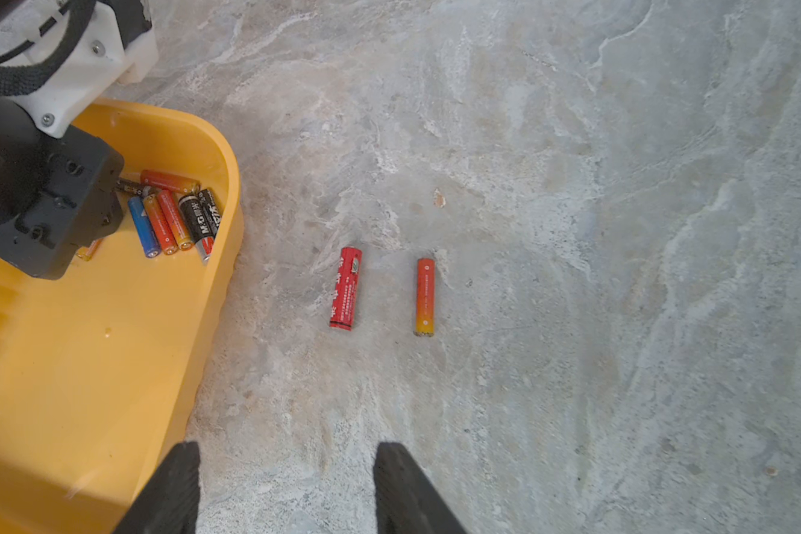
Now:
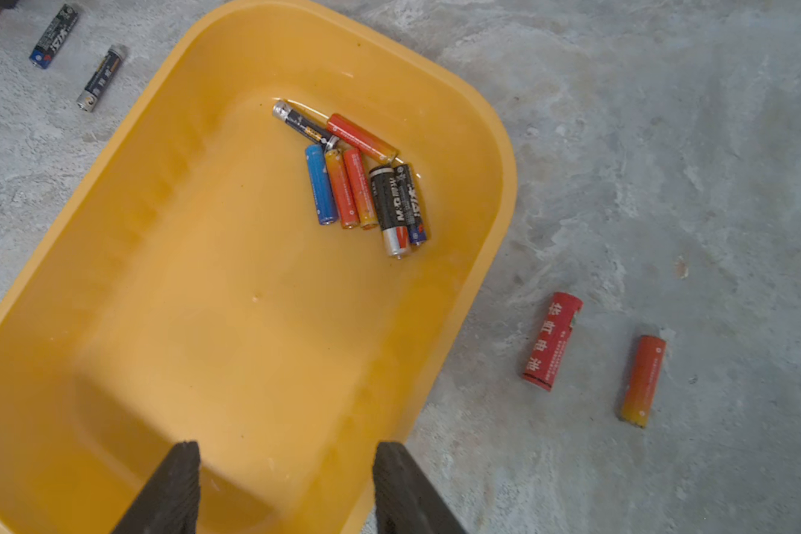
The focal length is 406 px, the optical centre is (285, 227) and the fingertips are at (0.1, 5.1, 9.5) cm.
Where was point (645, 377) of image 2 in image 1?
[422, 292]
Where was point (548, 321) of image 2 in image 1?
[338, 274]
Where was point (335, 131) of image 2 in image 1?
[147, 182]
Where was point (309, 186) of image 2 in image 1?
[134, 230]
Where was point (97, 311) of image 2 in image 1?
out of view
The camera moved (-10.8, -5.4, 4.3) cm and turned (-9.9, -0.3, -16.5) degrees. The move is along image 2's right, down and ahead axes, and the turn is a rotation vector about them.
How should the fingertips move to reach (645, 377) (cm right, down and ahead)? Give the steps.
Same point in image 1: (422, 292)
Lens distortion: small
With the camera's turn undone = (422, 292) rotated by (9.9, 0.3, 16.5) degrees = (408, 258)
Shift in x = 408 - 645 = -237 px
Pixels from centre = 408 - 285 = 123 px
Depth = (focal length * move right - pixels from centre * move ahead) / shift = (406 * (-10.8) - 123 * 4.3) / (-237) = (-4384.8 - 528.9) / (-237) = -4913.7 / (-237) = 20.7 cm
Right of the camera ≈ 18.5 cm
Down from the camera ≈ 7.1 cm
Offset = (right, down, depth) - fingertips = (18.5, 7.1, 20.7) - (0.1, 5.1, 9.5) = (18.4, 2.0, 11.2) cm
Between the fingers? no
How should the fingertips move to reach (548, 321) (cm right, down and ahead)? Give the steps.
Same point in image 1: (338, 274)
Lens distortion: small
With the camera's turn undone = (338, 274) rotated by (9.9, 0.3, 16.5) degrees = (334, 218)
Shift in x = 334 - 548 = -214 px
Pixels from centre = 334 - 285 = 49 px
Depth = (focal length * move right - pixels from centre * move ahead) / shift = (406 * (-10.8) - 49 * 4.3) / (-214) = (-4384.8 - 210.7) / (-214) = -4595.5 / (-214) = 21.5 cm
Right of the camera ≈ 14.0 cm
Down from the camera ≈ 4.6 cm
Offset = (right, down, depth) - fingertips = (14.0, 4.6, 21.5) - (0.1, 5.1, 9.5) = (13.9, -0.5, 12.0) cm
Between the fingers? no
